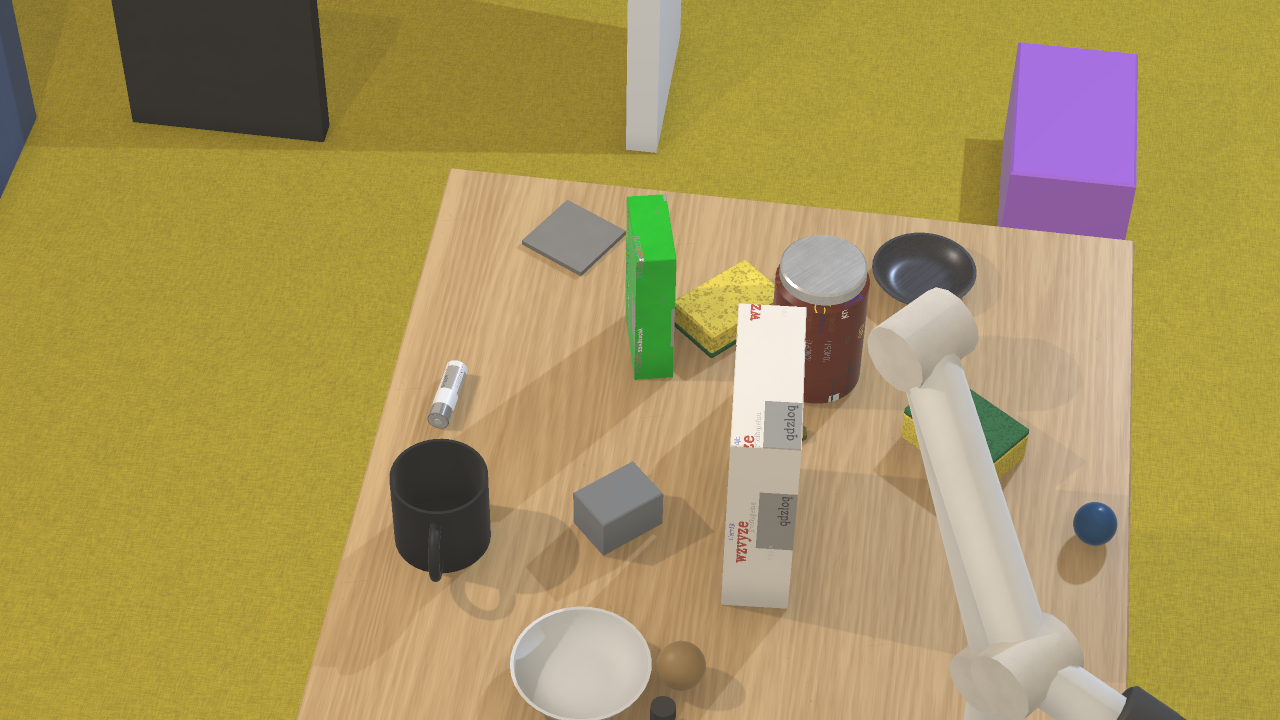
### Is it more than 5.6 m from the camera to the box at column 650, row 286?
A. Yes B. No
B

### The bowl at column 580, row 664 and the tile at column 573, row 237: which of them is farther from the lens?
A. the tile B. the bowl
A

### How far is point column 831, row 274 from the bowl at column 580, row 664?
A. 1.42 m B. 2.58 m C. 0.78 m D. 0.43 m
D

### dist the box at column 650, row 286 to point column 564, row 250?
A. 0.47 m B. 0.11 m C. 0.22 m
C

